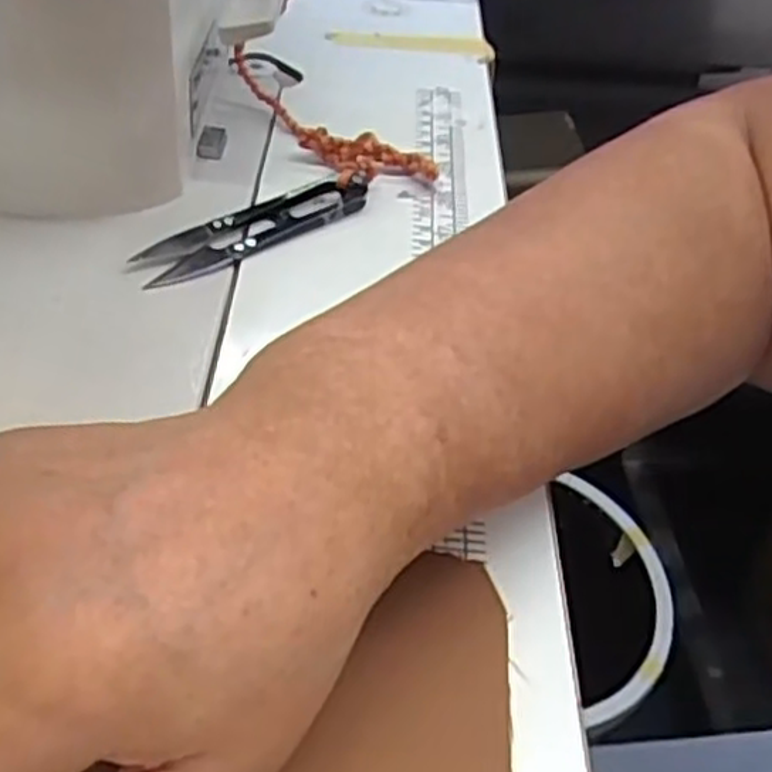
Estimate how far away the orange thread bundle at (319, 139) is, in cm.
43.5
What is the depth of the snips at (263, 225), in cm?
36.9
